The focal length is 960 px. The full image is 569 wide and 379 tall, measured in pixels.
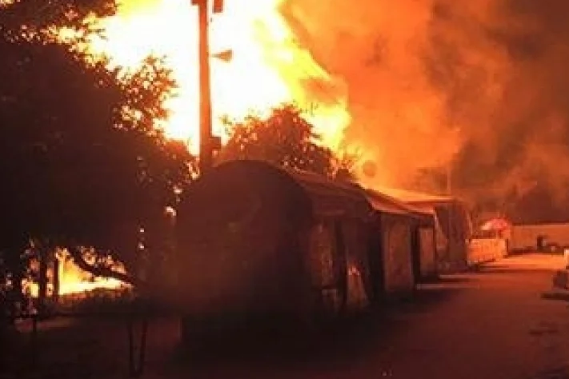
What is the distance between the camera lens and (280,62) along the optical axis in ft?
140

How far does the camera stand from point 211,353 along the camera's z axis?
17169mm

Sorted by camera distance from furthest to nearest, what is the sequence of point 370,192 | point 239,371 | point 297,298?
point 370,192 → point 297,298 → point 239,371

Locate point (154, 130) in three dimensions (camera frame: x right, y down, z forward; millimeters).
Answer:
(-2907, -1310, 21338)

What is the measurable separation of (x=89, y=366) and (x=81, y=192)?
11.5ft

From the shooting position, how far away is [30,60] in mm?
17552

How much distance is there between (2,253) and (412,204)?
34365mm

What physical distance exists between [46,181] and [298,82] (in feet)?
95.0

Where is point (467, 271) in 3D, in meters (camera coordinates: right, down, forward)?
(9.12, 4.08, 49.21)

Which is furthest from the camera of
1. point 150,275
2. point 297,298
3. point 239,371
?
point 150,275

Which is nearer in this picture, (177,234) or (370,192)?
(177,234)

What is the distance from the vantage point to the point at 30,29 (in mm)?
18279

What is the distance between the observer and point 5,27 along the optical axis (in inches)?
679

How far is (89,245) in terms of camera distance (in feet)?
67.1

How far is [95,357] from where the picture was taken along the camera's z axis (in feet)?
55.0

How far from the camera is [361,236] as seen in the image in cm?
2421

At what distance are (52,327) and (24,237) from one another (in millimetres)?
6347

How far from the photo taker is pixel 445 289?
34528 millimetres

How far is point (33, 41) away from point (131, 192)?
369 cm

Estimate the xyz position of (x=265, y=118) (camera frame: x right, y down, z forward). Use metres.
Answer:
(-0.75, -2.76, 37.60)

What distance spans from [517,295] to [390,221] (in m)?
4.74

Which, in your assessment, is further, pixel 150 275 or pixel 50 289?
pixel 50 289

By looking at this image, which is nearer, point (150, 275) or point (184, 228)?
point (184, 228)
